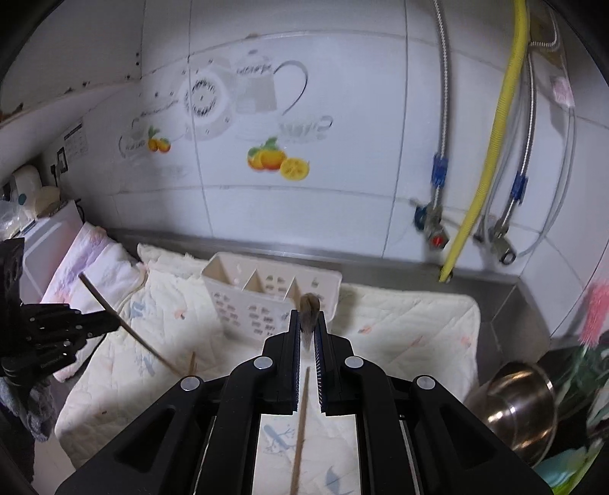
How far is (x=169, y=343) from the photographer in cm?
37.1

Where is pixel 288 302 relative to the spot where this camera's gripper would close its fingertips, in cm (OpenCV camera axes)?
(-2.0, 1.7, 15.2)

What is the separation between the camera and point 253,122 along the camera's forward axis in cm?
30.5

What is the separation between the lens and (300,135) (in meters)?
0.305

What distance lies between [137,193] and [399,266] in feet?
1.898

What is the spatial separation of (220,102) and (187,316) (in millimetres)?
398

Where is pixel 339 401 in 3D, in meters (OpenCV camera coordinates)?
(0.012, 0.047, 0.067)

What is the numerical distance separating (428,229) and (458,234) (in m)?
0.093

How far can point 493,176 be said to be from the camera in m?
0.232

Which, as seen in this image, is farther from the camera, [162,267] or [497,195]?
[162,267]

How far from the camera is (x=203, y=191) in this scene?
1.300 ft

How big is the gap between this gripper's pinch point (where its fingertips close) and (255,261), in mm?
231

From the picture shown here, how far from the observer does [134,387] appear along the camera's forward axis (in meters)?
0.285

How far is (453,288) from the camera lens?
369mm

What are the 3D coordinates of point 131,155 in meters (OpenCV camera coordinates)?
(-0.373, -0.225, 0.369)

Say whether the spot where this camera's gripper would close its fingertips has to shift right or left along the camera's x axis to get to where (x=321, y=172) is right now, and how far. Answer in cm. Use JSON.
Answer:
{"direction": "right", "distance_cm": 2.6}

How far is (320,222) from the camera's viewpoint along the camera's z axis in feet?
1.265

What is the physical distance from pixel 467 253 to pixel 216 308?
448 millimetres

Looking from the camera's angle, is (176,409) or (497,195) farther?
(497,195)

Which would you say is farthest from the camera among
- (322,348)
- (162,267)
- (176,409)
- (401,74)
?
(162,267)

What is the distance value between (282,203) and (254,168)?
0.074 metres

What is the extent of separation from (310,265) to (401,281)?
0.167 metres

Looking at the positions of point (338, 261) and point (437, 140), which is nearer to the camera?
point (437, 140)

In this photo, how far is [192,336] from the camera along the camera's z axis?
0.389 meters

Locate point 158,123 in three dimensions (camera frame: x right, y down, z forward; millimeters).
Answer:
(-271, -253, 320)

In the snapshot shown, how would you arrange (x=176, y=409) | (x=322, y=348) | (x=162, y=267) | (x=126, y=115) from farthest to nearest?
1. (x=162, y=267)
2. (x=126, y=115)
3. (x=322, y=348)
4. (x=176, y=409)

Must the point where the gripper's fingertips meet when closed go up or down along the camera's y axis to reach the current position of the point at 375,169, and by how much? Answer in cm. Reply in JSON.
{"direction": "up", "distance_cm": 16.7}
